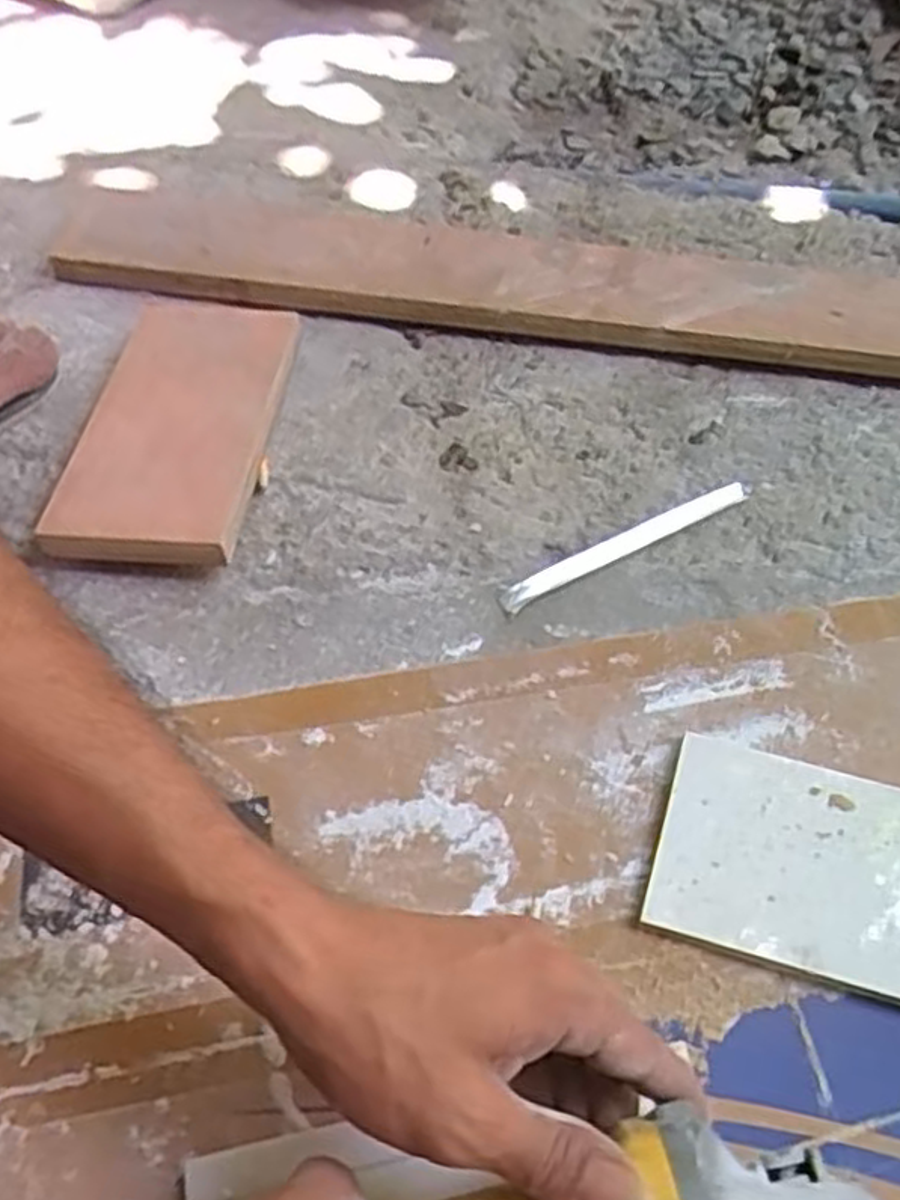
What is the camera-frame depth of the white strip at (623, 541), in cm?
58.9
